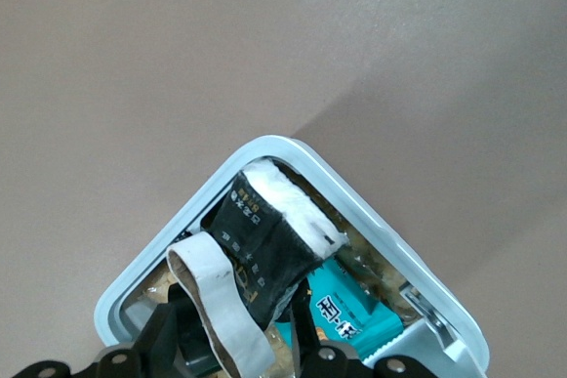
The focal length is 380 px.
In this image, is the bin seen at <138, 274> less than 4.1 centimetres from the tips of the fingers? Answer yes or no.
no
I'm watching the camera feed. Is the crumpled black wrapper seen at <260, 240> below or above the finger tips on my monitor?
above
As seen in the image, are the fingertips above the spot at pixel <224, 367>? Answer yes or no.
yes
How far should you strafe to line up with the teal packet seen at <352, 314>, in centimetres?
right: 6.0 centimetres
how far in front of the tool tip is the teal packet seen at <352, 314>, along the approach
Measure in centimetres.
2.7 centimetres
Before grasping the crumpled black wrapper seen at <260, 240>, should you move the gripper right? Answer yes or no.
yes
